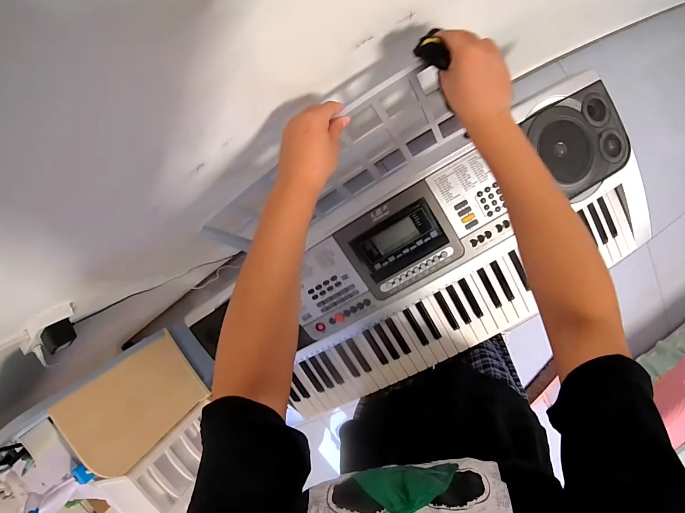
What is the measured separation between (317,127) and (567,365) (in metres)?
0.332

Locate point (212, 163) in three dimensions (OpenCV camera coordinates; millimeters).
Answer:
(-174, -125, 445)

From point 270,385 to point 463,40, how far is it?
0.393m

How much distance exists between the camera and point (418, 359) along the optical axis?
0.690m

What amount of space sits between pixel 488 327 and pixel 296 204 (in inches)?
19.22

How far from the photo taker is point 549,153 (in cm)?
52.7

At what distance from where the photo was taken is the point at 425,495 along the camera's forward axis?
229 millimetres

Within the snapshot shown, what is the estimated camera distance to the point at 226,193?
54.7 centimetres

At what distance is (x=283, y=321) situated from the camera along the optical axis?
13.26 inches

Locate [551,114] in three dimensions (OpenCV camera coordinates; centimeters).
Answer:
(34.7, -24.3, 49.2)

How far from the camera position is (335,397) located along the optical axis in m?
0.756

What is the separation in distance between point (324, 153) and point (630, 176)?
1.863ft

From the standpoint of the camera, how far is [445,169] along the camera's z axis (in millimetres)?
547

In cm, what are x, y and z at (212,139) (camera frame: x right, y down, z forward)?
(-15.4, -14.0, 39.0)

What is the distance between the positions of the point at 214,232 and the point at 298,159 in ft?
0.663

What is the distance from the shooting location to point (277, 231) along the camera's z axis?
342 mm

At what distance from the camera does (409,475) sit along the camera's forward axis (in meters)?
0.262
